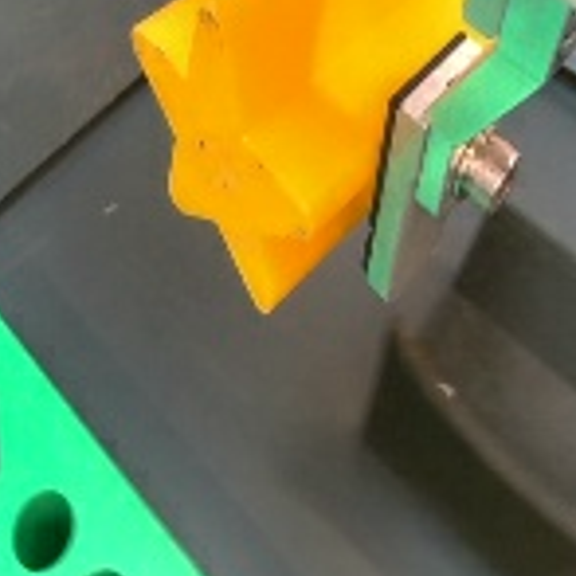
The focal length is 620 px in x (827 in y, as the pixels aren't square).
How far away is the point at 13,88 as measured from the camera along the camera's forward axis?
32.9cm

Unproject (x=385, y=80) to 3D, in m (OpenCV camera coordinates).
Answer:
(0.021, -0.033, 0.133)

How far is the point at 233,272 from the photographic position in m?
0.32

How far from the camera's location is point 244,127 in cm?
12.5

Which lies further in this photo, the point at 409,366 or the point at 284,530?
the point at 284,530

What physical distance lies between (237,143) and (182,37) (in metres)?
0.02

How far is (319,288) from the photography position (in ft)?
1.05

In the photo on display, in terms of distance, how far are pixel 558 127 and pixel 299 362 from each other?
19.9 cm

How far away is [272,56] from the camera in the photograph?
12.5 centimetres

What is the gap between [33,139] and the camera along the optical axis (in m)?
0.34

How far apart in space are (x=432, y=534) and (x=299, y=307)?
10.4cm

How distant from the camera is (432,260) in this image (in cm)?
33.0

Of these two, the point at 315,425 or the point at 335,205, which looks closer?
the point at 335,205

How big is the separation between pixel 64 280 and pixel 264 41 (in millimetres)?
227

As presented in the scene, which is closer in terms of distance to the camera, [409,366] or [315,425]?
[409,366]

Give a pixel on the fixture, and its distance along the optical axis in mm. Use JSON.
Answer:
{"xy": [566, 468], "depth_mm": 276}

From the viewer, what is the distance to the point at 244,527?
0.27m

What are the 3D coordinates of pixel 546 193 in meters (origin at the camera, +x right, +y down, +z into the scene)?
(0.145, -0.040, 0.350)
